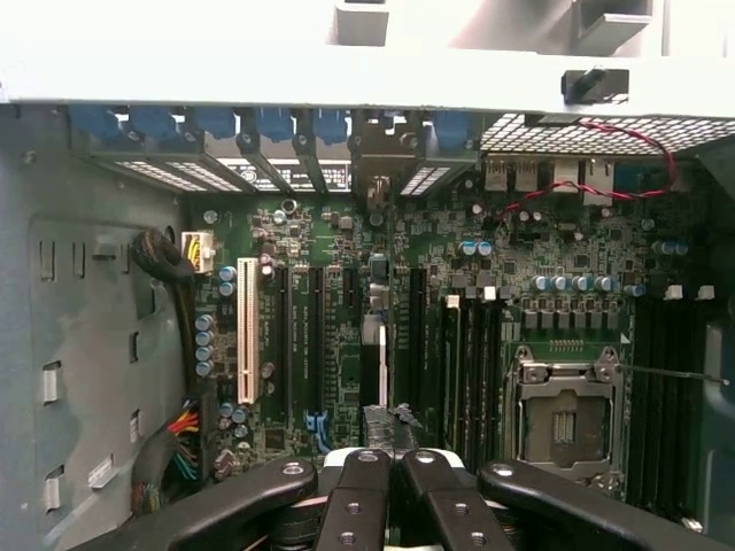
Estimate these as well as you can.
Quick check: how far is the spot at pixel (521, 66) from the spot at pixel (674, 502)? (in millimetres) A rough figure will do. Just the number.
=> 304
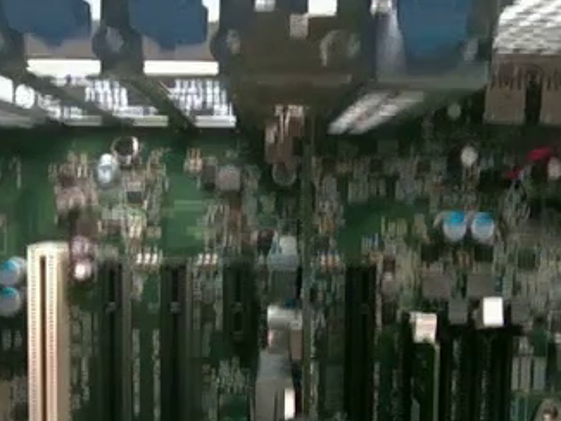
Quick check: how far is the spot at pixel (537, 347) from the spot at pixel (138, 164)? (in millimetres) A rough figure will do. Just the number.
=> 149
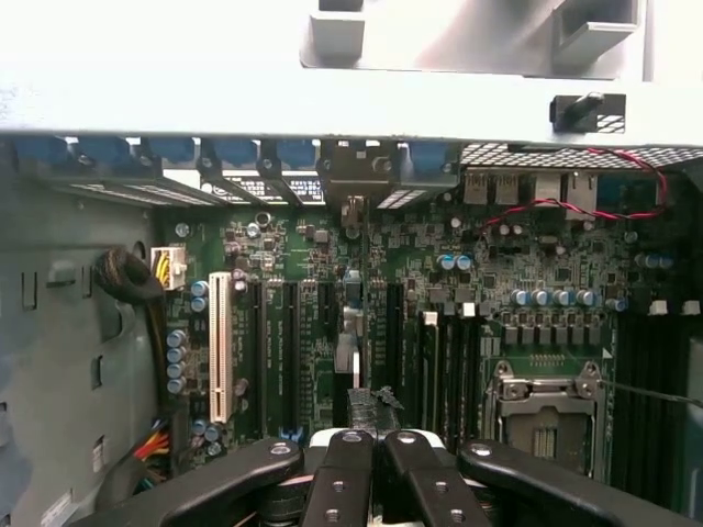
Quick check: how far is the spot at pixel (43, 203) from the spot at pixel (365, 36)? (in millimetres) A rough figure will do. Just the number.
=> 200
